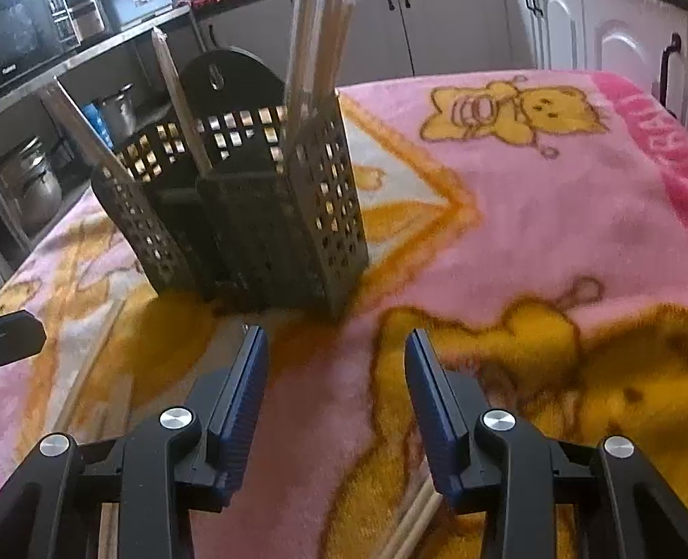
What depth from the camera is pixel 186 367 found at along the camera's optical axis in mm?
261

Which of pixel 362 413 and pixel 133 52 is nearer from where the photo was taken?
pixel 362 413

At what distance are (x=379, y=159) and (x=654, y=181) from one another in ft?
0.856

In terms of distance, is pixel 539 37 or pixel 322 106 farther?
pixel 539 37

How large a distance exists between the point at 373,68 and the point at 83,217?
1.372 metres

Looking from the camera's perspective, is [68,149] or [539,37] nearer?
[539,37]

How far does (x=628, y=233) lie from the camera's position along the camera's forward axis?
24.4 cm

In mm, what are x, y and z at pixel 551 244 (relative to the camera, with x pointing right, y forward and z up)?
(142, 260, 21)

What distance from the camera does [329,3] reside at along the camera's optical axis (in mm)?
192

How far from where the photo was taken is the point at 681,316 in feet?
0.582

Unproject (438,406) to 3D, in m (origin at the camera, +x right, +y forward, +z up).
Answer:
(0.021, 0.089, -0.029)

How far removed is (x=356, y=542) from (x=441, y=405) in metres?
0.117

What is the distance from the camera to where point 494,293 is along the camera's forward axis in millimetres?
245

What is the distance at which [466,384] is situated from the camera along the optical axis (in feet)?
0.316

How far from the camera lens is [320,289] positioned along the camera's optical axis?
0.813ft

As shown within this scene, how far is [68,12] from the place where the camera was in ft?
2.785

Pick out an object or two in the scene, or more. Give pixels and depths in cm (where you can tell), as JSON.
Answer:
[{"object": "black lattice utensil holder", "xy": [244, 225], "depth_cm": 23.0}, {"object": "microwave", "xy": [0, 42]}]

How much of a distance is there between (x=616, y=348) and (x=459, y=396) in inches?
5.94
